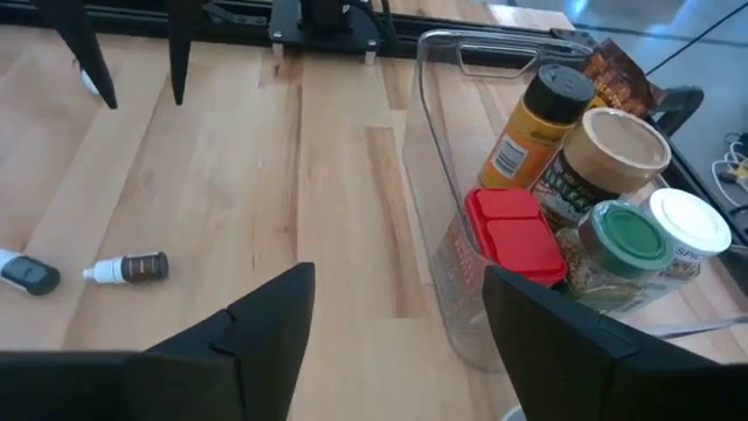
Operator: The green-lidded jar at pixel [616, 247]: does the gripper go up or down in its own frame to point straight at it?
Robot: Down
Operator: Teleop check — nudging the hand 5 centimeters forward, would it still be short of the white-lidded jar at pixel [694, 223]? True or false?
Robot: True
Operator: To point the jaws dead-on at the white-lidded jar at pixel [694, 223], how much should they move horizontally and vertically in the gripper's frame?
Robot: 16.9 centimeters to the right; 2.3 centimeters down
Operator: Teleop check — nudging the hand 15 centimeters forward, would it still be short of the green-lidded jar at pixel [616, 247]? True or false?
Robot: False
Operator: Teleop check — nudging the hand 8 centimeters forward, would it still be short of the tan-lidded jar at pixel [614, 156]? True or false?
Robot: True
